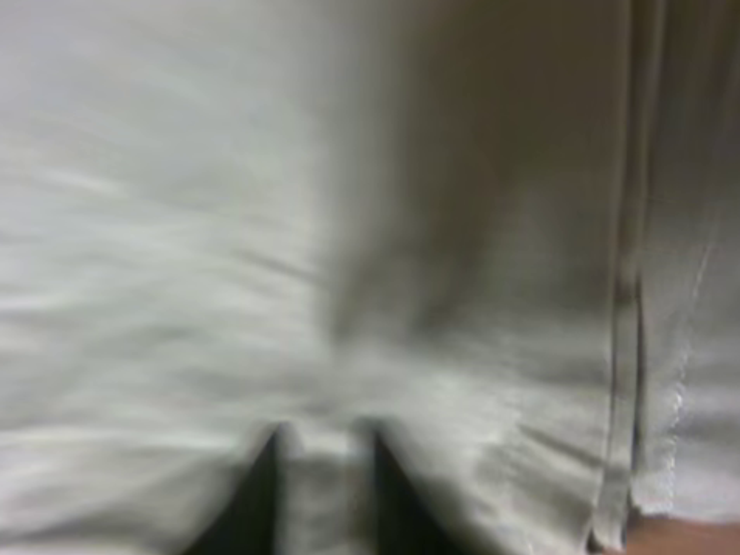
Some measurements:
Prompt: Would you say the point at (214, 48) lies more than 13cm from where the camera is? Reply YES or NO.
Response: NO

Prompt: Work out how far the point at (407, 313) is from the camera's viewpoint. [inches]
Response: 4.4in

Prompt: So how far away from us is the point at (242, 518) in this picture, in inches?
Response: 2.4in

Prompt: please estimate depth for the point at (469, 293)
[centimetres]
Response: 10.7cm

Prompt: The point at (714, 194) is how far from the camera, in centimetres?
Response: 9.0cm

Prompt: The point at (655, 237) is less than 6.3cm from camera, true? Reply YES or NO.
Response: NO

